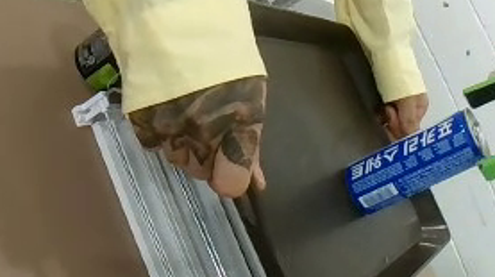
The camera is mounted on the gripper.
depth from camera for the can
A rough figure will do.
58 cm
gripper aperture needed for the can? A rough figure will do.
5 cm
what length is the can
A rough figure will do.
14 cm
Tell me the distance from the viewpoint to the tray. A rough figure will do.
53 cm
